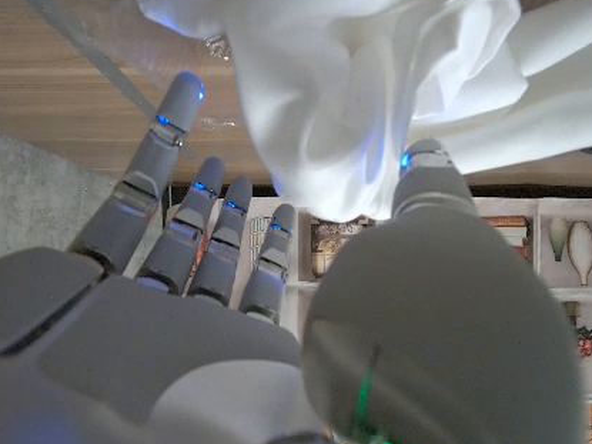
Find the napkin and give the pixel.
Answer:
(385, 72)

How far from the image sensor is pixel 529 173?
2.066 feet

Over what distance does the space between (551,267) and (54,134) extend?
93.7 cm

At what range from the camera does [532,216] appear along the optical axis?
71.9 centimetres

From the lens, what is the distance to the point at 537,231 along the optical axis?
2.358 ft

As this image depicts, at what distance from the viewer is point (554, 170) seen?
609mm

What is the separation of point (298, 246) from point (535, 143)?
57.5 centimetres

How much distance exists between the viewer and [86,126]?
0.360 m

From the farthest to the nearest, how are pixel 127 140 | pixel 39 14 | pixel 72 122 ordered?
pixel 127 140 → pixel 72 122 → pixel 39 14

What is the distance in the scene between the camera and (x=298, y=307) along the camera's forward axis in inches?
27.68

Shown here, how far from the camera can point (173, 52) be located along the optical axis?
0.225 meters

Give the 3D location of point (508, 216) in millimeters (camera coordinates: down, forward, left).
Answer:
(-11, 722, -443)

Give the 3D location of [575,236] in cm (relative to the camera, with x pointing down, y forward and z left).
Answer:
(2.8, 73.7, -58.4)

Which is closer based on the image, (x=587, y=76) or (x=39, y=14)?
(x=587, y=76)

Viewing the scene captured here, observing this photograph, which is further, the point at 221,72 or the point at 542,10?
the point at 221,72

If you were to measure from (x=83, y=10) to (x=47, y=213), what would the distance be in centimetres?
40.5

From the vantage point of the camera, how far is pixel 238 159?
1.681 feet

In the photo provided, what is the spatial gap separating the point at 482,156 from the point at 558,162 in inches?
20.29
